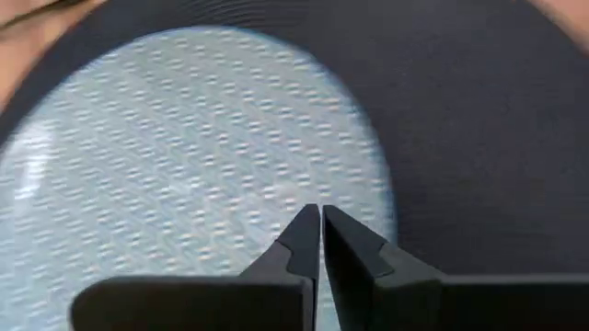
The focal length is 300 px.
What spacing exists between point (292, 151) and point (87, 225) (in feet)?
0.40

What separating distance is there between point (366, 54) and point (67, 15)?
0.722 feet

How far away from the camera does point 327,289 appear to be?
0.393 feet

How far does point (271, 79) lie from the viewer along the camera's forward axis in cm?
16.7

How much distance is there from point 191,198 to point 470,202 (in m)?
0.14

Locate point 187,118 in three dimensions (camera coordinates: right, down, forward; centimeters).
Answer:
(-6.3, -2.9, 17.1)

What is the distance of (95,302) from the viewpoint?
3.4 centimetres

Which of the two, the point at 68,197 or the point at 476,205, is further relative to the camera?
the point at 68,197

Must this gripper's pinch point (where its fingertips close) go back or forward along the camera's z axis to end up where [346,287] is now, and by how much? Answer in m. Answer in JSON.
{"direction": "back", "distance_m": 0.034}

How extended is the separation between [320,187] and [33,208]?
16.7 cm

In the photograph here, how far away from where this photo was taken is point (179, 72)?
18.0cm

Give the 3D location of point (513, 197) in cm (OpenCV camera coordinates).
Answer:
(9.6, 1.3, 13.2)

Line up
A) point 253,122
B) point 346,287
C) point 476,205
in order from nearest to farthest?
point 346,287 < point 476,205 < point 253,122

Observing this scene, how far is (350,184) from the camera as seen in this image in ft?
0.47

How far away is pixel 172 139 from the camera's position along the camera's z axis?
0.17m

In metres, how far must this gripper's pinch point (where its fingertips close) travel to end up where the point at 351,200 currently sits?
0.04

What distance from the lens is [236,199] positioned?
153mm

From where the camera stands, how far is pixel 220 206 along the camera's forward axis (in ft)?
0.50

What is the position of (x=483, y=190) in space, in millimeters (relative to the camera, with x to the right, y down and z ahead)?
(85, 10, 134)

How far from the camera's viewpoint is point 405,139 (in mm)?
146

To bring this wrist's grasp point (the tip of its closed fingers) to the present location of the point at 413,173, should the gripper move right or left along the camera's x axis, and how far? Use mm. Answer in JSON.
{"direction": "right", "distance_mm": 45}

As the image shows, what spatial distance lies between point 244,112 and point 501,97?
0.13 meters

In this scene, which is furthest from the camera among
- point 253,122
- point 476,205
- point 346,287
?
point 253,122

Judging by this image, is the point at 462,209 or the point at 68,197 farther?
the point at 68,197

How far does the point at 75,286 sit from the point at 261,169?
115mm

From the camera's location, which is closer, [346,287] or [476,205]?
[346,287]

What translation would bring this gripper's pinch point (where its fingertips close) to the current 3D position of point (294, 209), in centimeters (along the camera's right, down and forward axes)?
(-1.1, 0.1, 3.6)
